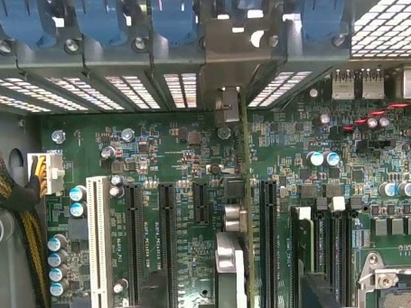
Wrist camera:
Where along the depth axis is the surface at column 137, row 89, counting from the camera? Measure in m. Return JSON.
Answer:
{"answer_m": 0.149}
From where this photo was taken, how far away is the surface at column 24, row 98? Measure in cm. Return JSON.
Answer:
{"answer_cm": 16.3}
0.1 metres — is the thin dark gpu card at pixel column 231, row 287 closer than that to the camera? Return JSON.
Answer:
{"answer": false}
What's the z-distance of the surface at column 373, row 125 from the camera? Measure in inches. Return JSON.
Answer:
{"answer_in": 8.3}
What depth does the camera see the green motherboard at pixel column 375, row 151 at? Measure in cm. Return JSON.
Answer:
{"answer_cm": 22.2}
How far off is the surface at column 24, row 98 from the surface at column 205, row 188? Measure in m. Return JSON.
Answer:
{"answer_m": 0.108}
